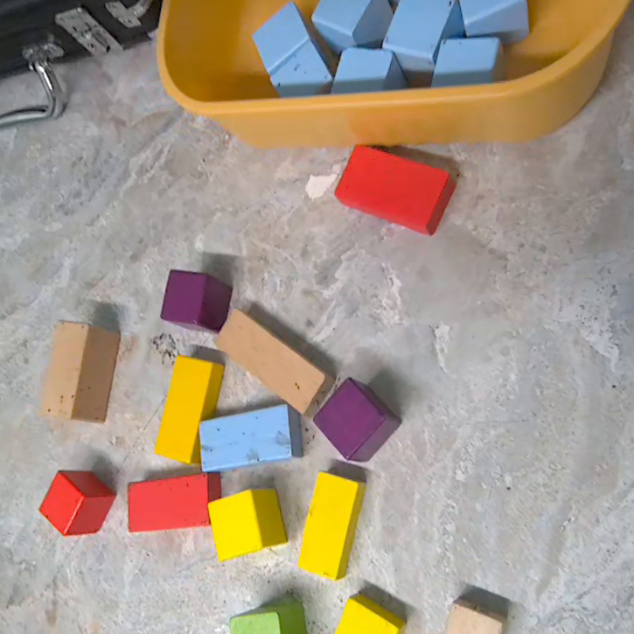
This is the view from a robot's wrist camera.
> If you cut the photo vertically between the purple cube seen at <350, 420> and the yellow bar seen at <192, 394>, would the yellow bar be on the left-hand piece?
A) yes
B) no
A
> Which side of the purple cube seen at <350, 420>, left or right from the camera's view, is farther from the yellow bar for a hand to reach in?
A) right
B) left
A
